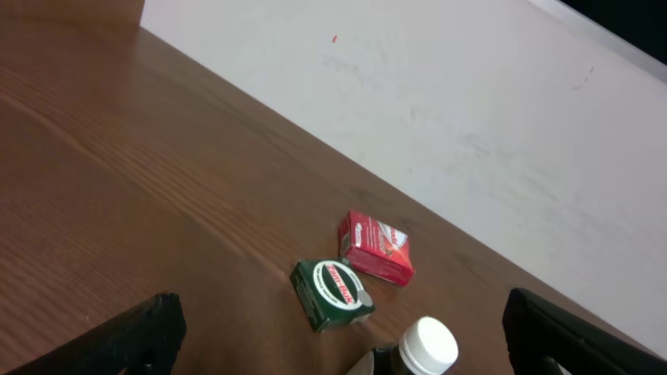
- L/R of the red box at 373,245 w.r.t. gripper: Right
- L/R of the white cap at 427,345 w.r.t. gripper: Right
- in-hand camera vertical offset from the gripper axis to the white cap at 427,345: Down 0.093 m
- the green box at 337,301 distance from lens: 0.301 m
- the white cap at 427,345 distance from viewpoint: 0.192 m
